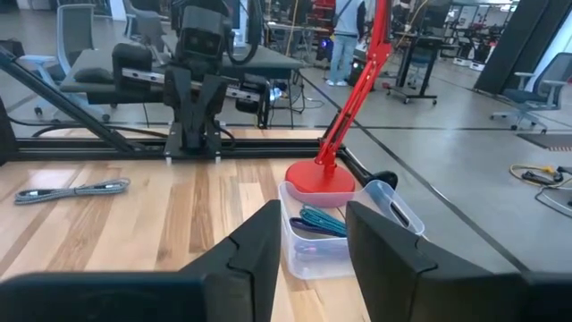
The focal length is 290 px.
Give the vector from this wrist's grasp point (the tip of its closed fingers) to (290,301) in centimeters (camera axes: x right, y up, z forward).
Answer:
(-0.6, -15.8, 25.7)

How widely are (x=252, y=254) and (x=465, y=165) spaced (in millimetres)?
3301

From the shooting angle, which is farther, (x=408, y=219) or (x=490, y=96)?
(x=490, y=96)

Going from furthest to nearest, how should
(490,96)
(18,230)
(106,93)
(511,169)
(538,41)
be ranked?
(490,96), (538,41), (511,169), (106,93), (18,230)

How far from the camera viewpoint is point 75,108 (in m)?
0.550

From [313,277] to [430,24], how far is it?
15.686ft

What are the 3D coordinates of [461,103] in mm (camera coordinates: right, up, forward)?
(2976, 1002, 4900)

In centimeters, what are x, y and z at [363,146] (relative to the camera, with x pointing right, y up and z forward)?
(80.2, 16.7, 303.8)

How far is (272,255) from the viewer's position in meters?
0.081

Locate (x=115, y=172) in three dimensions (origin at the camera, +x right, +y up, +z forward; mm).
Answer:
(-341, -20, 575)

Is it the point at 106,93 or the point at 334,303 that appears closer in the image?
the point at 334,303

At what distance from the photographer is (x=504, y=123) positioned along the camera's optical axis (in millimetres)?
4143

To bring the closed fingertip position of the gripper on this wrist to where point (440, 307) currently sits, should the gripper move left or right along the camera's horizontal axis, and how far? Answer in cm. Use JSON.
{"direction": "right", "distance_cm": 1.7}

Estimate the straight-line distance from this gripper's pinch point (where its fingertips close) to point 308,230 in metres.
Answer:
0.372

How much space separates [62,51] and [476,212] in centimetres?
342.8

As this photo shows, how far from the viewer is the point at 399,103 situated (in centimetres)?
454.0

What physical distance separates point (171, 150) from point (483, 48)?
20.979 ft

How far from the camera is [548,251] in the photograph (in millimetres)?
1858

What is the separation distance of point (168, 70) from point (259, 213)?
30.8 cm

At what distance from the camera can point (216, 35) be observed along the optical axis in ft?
1.144

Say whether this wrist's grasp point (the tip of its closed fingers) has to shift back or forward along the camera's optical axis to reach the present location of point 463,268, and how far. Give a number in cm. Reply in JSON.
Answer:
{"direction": "back", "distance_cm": 5.0}

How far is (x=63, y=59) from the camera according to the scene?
7.532 ft

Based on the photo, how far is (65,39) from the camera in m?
2.232

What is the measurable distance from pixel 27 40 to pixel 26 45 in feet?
0.639

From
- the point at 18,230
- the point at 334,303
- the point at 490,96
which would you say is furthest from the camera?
the point at 490,96

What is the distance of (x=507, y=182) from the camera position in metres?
2.635

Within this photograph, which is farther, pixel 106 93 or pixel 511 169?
pixel 511 169
